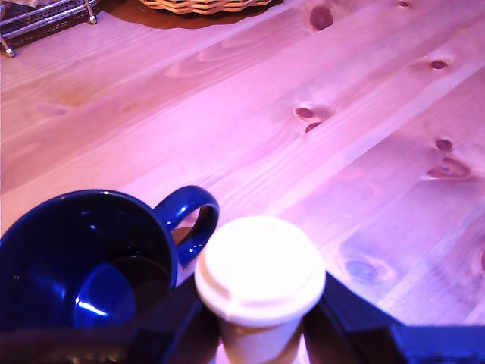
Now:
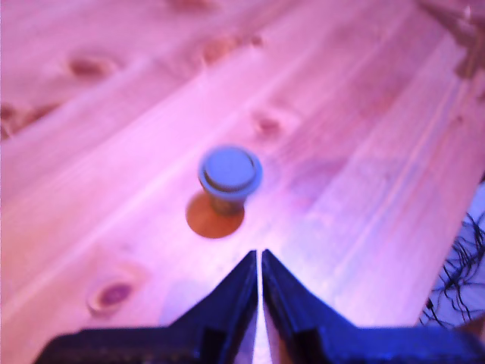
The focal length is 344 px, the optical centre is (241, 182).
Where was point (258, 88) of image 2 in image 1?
out of view
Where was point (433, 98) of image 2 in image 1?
out of view
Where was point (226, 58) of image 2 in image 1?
out of view
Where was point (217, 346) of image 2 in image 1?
on the gripper
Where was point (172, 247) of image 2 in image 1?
out of view
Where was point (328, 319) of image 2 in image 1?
on the gripper
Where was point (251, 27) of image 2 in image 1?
out of view
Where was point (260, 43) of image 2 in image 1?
out of view
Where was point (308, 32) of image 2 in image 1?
out of view
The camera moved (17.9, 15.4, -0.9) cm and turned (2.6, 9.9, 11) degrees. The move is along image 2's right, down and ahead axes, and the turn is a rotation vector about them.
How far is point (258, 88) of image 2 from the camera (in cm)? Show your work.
Same point in image 1: out of view, so can't triangulate
Depth ≈ 28.5 cm
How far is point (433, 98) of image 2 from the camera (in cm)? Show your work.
Same point in image 1: out of view, so can't triangulate
Depth ≈ 30.4 cm
